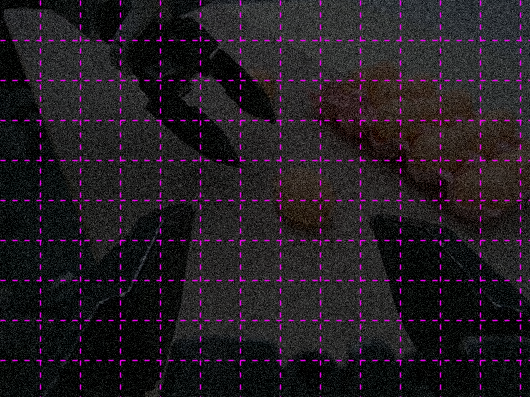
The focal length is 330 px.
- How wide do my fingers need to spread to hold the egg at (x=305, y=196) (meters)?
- around 0.046 m
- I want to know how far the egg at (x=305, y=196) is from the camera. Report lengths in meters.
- around 0.239 m
